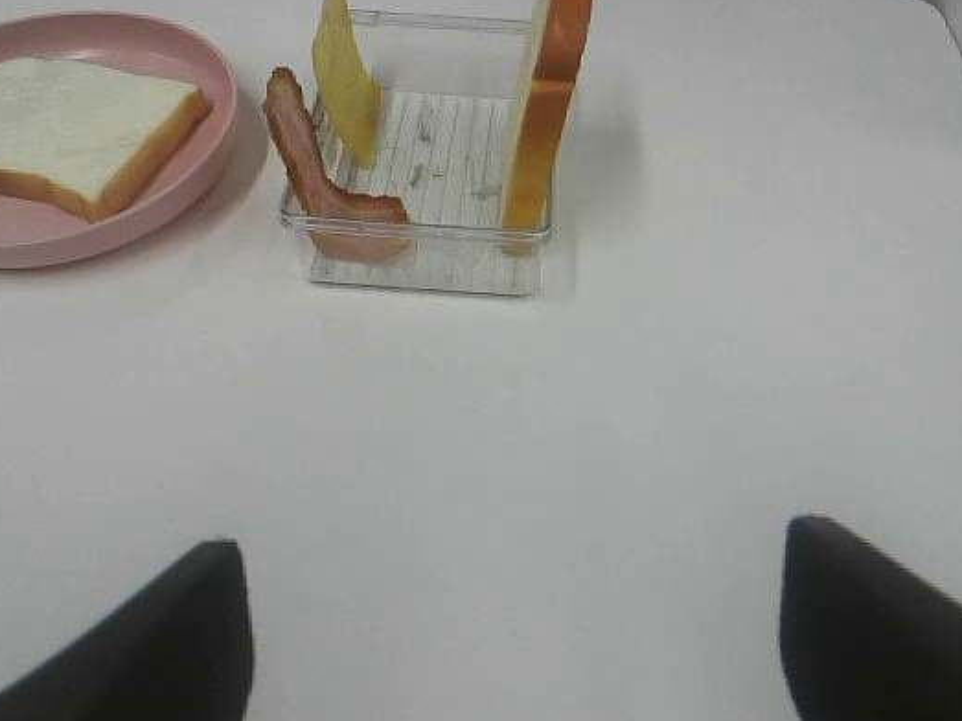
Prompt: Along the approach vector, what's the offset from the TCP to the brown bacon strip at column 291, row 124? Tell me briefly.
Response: About 35.2 centimetres along the axis.

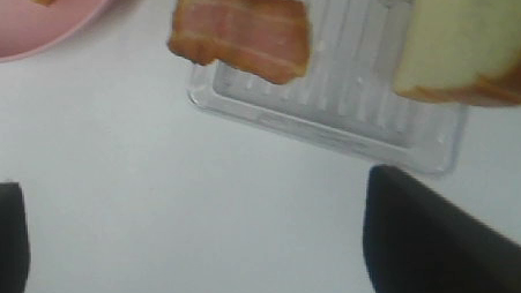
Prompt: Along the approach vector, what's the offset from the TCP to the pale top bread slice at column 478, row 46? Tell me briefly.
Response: About 10.7 centimetres along the axis.

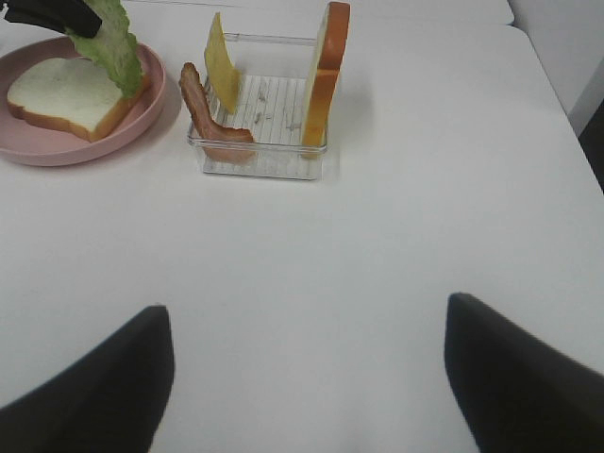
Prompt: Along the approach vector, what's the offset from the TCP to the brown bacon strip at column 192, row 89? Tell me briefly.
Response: About 35.0 centimetres along the axis.

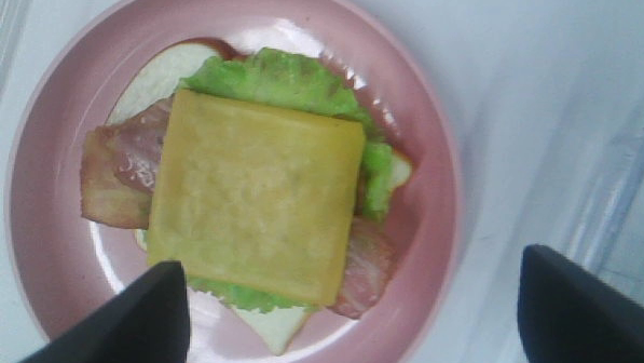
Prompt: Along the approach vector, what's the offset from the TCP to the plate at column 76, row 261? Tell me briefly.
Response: About 13.0 centimetres along the axis.

